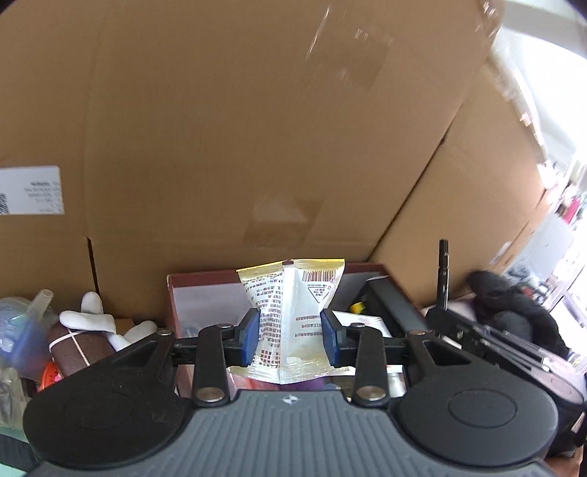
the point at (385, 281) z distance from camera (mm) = 346
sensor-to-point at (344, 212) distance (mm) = 282
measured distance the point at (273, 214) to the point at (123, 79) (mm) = 168
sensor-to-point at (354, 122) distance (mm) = 206
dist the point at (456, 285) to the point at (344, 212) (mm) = 504
